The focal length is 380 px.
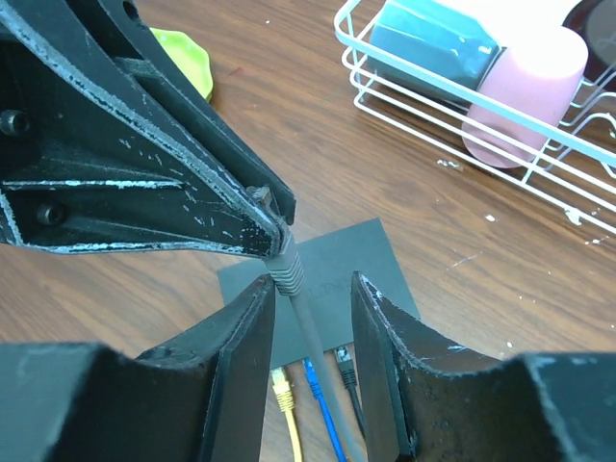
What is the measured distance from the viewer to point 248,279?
343mm

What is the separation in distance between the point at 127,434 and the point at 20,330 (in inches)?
17.08

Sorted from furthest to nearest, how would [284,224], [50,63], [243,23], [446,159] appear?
[243,23]
[446,159]
[284,224]
[50,63]

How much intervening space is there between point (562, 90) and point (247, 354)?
313 millimetres

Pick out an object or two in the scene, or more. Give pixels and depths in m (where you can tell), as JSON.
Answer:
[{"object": "blue cable", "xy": [312, 373]}, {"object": "pink cup", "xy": [525, 91], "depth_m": 0.290}, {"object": "black cable", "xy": [344, 363]}, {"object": "yellow cable", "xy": [281, 387]}, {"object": "switch port", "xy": [325, 351]}, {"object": "grey cable", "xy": [306, 327]}]

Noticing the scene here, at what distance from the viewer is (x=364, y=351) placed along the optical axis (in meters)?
0.107

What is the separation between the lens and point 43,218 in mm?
116

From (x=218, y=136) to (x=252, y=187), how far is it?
0.064 feet

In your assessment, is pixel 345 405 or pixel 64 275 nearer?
pixel 345 405

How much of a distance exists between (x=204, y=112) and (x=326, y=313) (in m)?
0.236

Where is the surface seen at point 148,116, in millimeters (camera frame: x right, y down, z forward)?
(-44, -32, 100)

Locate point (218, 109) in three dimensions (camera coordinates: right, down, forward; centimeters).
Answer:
(-11.5, -15.1, 44.8)

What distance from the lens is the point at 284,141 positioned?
42.2 centimetres

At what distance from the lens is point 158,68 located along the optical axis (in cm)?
11.1

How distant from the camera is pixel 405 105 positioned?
1.347 feet

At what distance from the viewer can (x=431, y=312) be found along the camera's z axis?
0.342 m

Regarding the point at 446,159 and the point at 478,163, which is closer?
the point at 478,163

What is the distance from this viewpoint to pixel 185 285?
0.372 m
